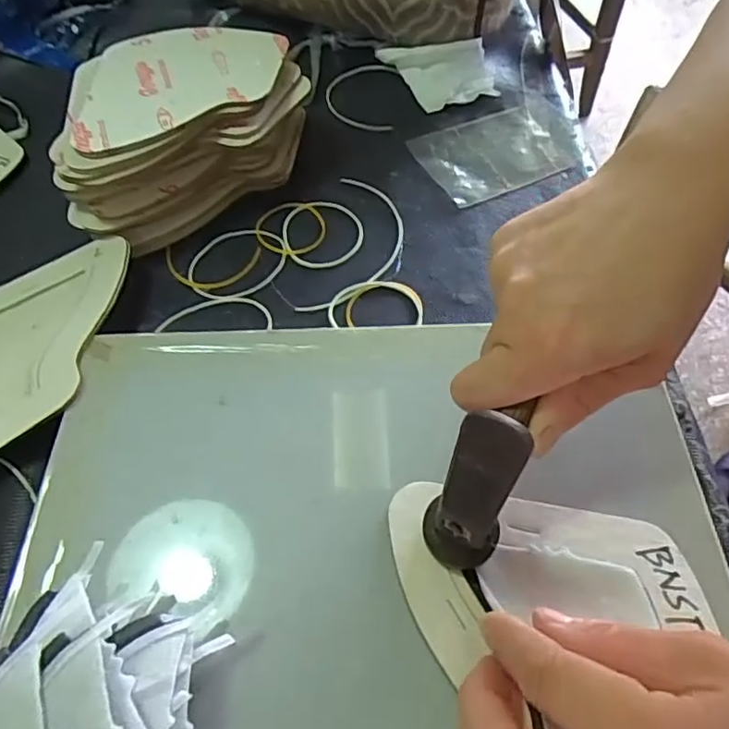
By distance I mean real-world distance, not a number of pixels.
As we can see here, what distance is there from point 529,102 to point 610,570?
0.35 m

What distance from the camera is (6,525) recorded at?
27.7cm

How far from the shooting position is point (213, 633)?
22.6 centimetres

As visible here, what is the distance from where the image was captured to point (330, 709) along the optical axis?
0.716 ft

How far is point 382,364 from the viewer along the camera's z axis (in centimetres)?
29.9

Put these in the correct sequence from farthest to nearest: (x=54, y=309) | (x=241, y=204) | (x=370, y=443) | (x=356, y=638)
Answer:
1. (x=241, y=204)
2. (x=54, y=309)
3. (x=370, y=443)
4. (x=356, y=638)

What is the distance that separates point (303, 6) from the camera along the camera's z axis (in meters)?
0.46

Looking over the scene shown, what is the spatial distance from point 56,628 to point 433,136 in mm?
370

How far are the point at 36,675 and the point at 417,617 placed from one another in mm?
129

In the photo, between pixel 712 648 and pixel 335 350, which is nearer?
pixel 712 648

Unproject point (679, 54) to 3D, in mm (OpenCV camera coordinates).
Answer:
(911, -898, 1736)

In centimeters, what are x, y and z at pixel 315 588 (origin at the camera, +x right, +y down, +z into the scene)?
(-2.0, 9.0, 24.0)

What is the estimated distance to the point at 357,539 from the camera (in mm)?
251

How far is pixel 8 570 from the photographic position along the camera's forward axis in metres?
0.27

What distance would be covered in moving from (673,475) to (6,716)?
257 mm

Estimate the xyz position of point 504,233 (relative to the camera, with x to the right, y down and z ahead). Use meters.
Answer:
(0.057, -0.053, 0.241)

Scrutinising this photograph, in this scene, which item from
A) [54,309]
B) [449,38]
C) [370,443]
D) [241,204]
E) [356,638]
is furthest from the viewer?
[449,38]

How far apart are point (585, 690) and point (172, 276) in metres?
0.30

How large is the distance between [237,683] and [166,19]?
53.4cm

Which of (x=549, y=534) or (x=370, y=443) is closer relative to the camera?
(x=549, y=534)

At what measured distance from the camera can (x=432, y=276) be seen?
13.99 inches

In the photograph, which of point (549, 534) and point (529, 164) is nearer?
point (549, 534)

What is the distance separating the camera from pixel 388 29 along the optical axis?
454 mm
